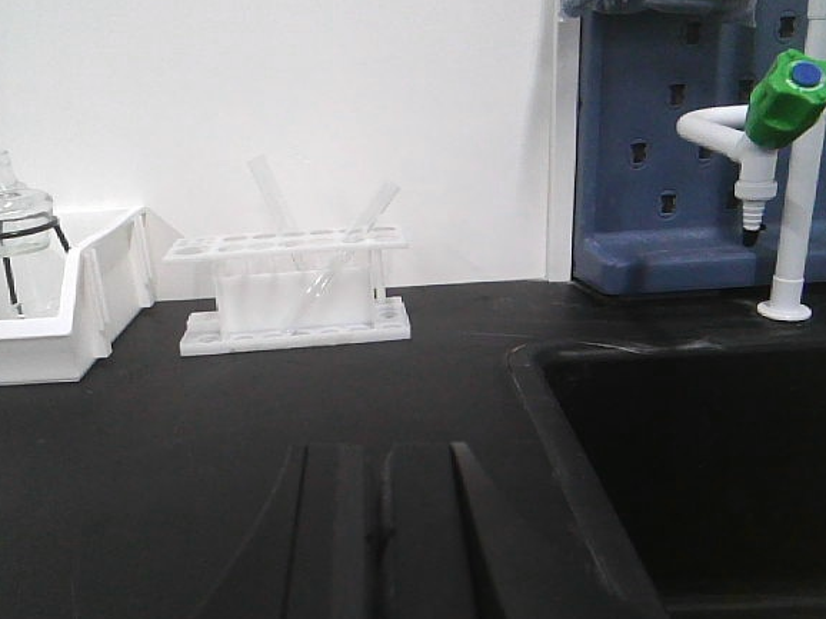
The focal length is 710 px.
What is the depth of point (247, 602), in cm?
7.8
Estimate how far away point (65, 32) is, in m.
0.73
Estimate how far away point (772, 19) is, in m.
0.73
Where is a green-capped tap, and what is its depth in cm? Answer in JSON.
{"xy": [786, 102], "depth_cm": 43.4}
